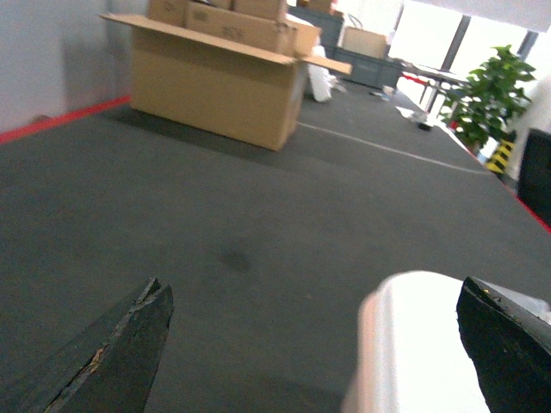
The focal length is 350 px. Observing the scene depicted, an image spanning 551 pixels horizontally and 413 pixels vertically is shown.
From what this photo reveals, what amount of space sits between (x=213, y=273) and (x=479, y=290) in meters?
0.440

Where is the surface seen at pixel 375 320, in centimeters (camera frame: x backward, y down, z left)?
(-26.0, 8.0, -7.1)

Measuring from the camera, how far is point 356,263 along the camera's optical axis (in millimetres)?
601

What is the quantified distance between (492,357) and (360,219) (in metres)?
0.669

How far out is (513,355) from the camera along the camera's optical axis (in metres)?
0.078

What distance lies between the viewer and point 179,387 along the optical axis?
0.345m

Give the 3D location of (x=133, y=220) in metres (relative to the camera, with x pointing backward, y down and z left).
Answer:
(-0.563, 0.010, 0.241)

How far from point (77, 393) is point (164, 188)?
64.4 centimetres

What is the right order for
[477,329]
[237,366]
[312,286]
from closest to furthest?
1. [477,329]
2. [237,366]
3. [312,286]

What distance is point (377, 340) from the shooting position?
242 millimetres

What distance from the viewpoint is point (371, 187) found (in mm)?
919

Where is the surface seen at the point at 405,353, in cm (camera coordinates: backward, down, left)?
(-22.6, 9.1, -8.1)

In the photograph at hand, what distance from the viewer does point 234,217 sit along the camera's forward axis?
2.102ft

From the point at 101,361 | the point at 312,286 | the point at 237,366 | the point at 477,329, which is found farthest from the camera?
the point at 312,286

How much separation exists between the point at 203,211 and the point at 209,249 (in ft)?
0.371

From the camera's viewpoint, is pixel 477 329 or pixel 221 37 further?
pixel 221 37

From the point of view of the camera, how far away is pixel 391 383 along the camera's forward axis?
20.8cm

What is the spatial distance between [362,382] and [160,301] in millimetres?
176

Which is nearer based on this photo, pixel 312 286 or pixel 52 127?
pixel 312 286

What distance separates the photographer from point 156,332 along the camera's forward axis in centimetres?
9.0

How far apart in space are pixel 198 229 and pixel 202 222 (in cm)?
2.3

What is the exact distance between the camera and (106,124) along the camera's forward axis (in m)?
0.879
